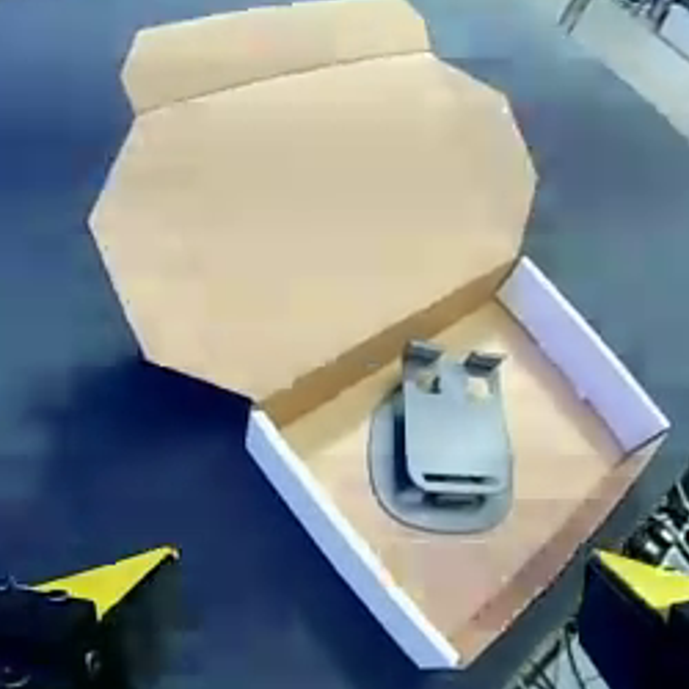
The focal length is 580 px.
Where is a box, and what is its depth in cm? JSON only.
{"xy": [315, 199], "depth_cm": 27.0}
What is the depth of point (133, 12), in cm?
43.0
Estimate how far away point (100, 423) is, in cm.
26.0
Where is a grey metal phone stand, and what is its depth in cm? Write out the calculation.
Location: (439, 434)
Edges: (440, 351), (440, 530)
Size in pixels = 530 - 351 = 179 px
Physical size ≈ 9.6 cm
Distance = focal length × physical size / size in pixels = 580 × 9.6 / 179 = 31.1 cm
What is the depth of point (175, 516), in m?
0.25
